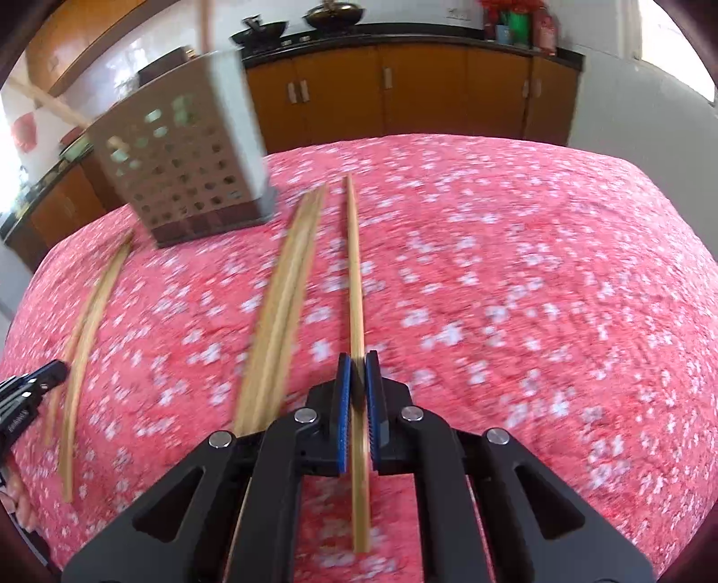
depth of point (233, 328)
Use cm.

14.9 cm, roughly.

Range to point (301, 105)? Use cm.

106.2 cm or so.

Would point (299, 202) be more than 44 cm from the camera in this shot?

No

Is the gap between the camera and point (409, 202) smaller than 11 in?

Yes

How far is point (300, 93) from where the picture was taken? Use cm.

Maybe 101.3 cm.

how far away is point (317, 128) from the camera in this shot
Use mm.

Looks like 1165 mm.

